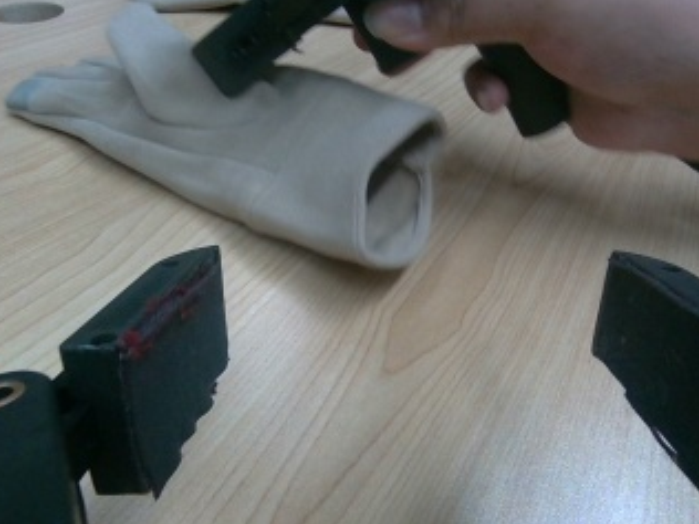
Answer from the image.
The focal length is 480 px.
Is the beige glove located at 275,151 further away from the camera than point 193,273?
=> yes
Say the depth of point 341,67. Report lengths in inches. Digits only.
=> 12.9
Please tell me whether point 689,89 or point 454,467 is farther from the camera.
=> point 689,89
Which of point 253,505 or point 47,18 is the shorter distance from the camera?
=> point 253,505
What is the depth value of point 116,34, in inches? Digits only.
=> 8.8
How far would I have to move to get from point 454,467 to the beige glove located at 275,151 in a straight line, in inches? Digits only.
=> 5.3
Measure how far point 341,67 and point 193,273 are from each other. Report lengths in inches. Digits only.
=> 10.9
